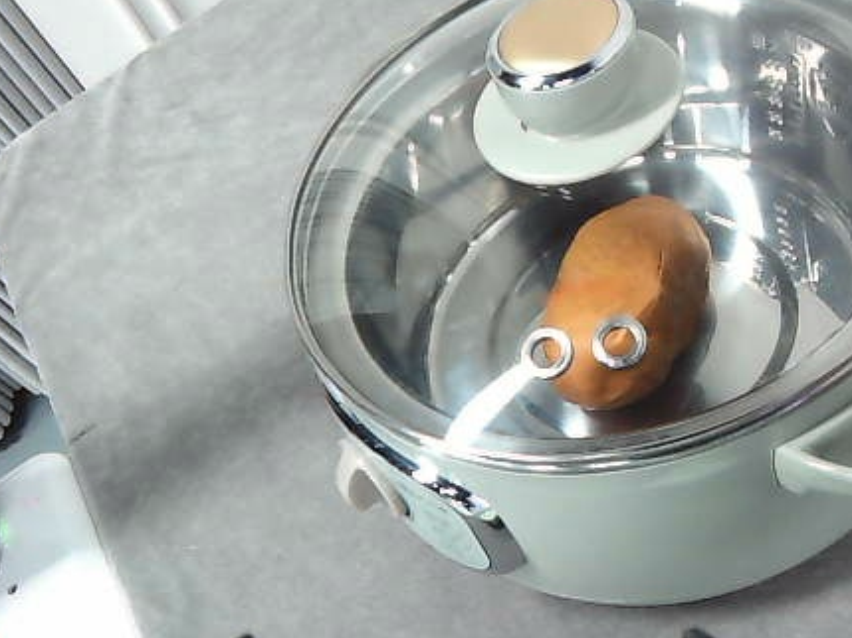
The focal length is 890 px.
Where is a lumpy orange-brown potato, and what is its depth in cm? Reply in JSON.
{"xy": [639, 260], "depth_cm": 33.8}
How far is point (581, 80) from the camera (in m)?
0.268
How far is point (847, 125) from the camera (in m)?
0.337
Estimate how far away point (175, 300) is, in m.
0.568
